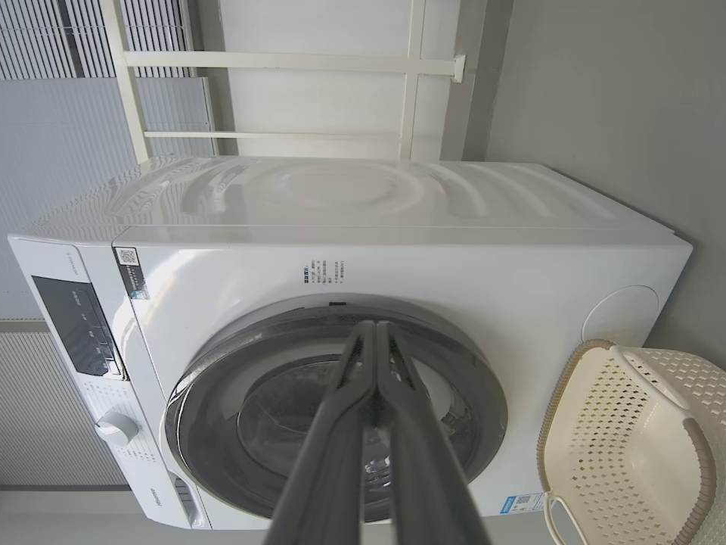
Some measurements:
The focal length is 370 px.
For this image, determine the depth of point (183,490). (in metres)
around 0.61 metres
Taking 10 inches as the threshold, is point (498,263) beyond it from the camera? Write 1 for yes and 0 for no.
1
